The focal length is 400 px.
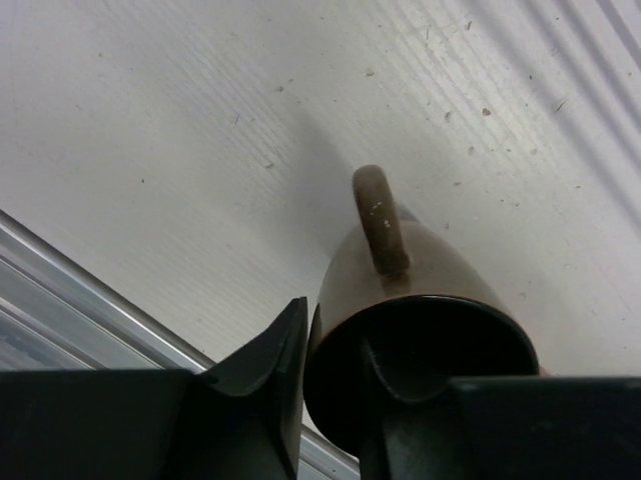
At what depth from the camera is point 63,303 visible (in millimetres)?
201

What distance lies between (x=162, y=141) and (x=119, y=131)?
1.8 centimetres

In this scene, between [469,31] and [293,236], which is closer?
[469,31]

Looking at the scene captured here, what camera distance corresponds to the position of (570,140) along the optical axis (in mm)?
162

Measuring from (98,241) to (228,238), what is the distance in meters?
0.06

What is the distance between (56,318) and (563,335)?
0.27 metres

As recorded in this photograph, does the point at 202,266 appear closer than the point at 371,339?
No

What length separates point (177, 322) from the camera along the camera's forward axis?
20.7cm

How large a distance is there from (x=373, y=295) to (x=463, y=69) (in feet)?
0.34

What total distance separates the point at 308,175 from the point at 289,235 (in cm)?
3.0

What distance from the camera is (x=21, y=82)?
0.512 ft

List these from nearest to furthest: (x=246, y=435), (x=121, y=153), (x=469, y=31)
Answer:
(x=246, y=435) < (x=469, y=31) < (x=121, y=153)

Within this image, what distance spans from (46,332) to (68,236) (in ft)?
0.21

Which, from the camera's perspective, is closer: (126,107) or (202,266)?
(126,107)

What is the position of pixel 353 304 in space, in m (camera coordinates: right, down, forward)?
(0.006, 0.015, 0.102)

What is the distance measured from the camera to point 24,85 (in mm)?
156

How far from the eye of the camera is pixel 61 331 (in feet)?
0.69

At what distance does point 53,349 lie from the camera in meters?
0.21

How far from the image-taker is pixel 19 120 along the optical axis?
6.40 inches

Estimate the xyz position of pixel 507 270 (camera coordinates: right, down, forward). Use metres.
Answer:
(0.087, 0.012, 0.190)

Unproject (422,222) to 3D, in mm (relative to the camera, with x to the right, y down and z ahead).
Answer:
(43, -11, 179)

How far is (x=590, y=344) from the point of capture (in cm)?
21.0

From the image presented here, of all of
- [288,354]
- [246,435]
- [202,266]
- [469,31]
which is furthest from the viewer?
[202,266]
